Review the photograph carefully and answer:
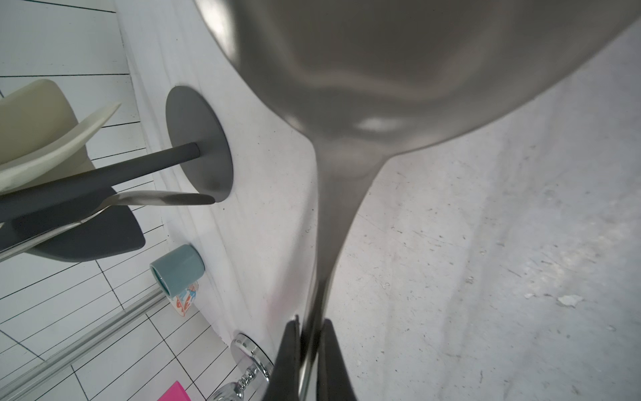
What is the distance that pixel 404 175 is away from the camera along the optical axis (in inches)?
5.76

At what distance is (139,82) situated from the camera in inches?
12.83

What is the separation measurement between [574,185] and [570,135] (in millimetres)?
22

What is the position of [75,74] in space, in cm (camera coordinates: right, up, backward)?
(-34.2, 17.1, -32.5)

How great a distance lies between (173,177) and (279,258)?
24.5 centimetres

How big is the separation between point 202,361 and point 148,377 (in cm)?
12.6

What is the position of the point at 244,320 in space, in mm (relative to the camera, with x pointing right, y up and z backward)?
(-137, -228, -457)

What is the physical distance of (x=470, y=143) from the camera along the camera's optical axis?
0.12 metres

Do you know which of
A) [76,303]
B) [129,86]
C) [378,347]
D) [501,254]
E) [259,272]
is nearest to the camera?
[501,254]

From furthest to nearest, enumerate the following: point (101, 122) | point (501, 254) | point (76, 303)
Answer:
point (76, 303) > point (101, 122) > point (501, 254)

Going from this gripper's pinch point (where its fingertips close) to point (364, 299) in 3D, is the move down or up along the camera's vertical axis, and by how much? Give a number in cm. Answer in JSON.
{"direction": "down", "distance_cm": 3.9}

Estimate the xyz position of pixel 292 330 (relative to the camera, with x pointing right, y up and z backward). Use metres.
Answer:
(-0.007, -0.044, -0.082)

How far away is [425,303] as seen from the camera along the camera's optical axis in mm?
176

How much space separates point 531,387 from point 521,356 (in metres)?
0.03

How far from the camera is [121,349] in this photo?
603mm

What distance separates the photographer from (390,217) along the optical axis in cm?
16.5

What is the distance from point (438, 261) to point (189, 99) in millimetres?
288

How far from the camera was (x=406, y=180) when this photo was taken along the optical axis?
0.482 feet

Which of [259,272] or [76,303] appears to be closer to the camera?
[259,272]

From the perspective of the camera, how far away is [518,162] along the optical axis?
0.360 feet

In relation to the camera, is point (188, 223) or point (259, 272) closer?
point (259, 272)

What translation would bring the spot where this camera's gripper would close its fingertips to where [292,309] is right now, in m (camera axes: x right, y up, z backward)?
(-0.027, -0.092, -0.218)

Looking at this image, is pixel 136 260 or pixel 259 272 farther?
pixel 136 260

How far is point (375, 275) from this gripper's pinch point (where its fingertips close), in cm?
11.6

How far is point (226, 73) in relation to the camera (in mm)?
207

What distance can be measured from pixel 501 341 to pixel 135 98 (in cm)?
56.1

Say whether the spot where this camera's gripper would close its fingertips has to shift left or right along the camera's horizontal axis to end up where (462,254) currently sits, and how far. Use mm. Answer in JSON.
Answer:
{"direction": "right", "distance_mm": 97}
